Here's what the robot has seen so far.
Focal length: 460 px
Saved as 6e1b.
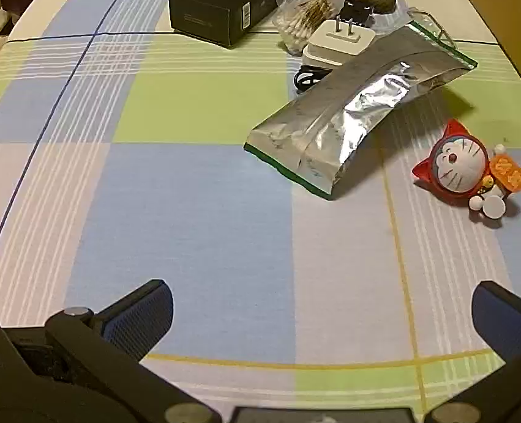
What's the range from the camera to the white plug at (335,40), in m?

Around 0.403 m.

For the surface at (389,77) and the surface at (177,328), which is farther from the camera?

Probably the surface at (389,77).

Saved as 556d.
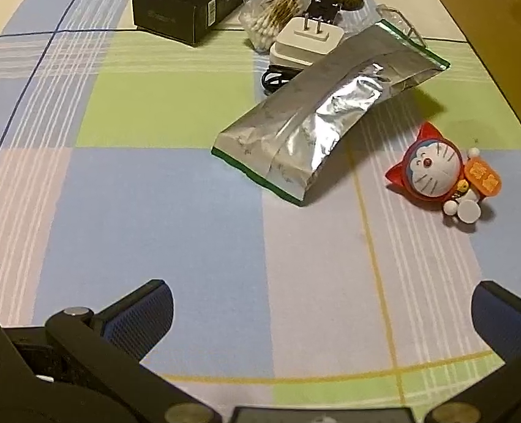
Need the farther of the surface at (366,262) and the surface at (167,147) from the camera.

The surface at (167,147).

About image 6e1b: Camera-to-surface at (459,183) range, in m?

Around 0.293 m.

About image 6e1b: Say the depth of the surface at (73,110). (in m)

Looks like 0.390 m.

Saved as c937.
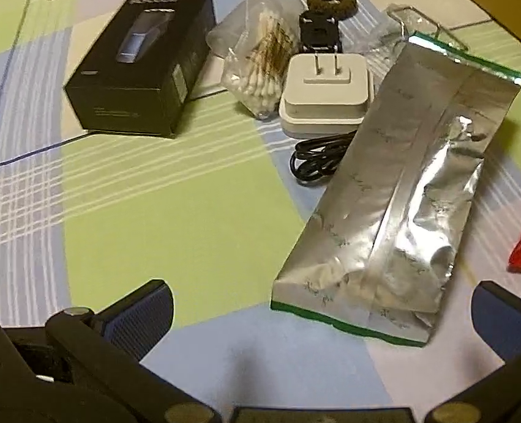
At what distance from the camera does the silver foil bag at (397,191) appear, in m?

The silver foil bag at (397,191) sits about 0.214 m away.

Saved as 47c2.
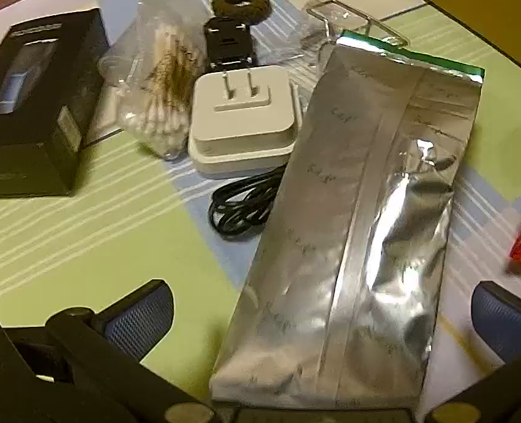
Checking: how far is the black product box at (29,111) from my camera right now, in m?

The depth is 0.233 m.

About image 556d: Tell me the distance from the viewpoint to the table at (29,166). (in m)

0.327 m, roughly.

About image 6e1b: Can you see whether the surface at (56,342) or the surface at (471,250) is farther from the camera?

The surface at (471,250) is more distant.

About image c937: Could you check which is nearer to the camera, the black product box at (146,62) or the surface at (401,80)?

The surface at (401,80) is nearer.

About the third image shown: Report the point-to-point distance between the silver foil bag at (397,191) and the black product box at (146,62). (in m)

About 0.193 m.

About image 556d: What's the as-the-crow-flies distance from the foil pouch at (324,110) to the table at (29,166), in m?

I get 0.231 m.

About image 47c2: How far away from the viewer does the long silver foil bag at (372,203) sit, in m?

It's roughly 0.169 m from the lens.

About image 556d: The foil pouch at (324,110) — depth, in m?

0.308 m or so.

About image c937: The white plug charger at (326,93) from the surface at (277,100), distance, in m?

Around 0.038 m.

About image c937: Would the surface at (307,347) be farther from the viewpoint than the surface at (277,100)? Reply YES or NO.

NO

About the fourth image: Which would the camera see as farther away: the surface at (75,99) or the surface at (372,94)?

The surface at (75,99) is further.

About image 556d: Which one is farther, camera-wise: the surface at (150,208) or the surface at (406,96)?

The surface at (406,96).

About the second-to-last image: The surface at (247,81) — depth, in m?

That's 0.298 m.

